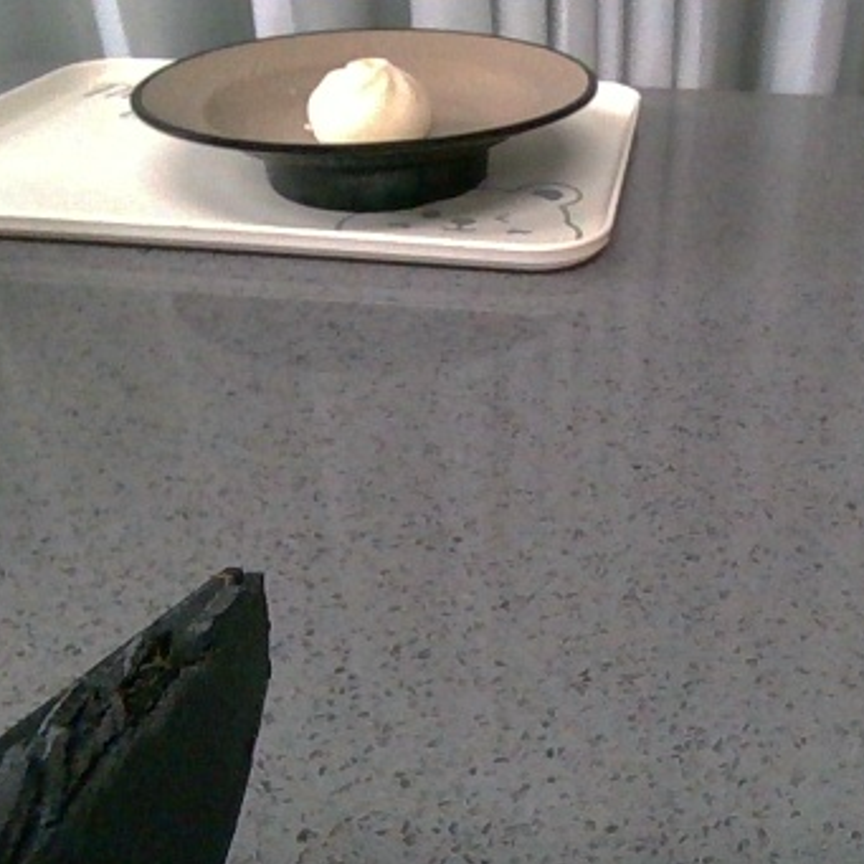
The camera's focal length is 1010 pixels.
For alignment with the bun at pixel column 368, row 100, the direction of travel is left.
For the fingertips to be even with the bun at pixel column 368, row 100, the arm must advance 0.391 metres.
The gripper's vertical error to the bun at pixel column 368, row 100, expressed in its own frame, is 0.054 metres down.
